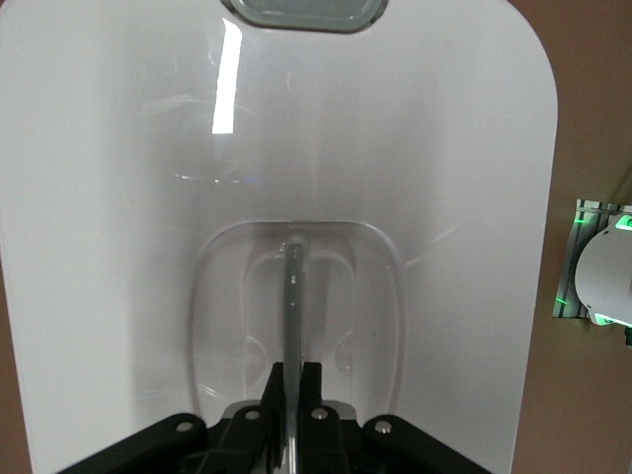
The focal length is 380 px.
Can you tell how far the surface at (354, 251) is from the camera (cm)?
I'd estimate 18.9cm.
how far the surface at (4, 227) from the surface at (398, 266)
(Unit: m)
Roughly 0.173m.
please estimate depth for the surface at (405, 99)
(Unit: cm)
Estimated at 17.2cm.
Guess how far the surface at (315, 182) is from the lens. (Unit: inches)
The depth is 7.0in.
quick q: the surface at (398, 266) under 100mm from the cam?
No.
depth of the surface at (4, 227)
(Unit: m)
The depth is 0.154m.
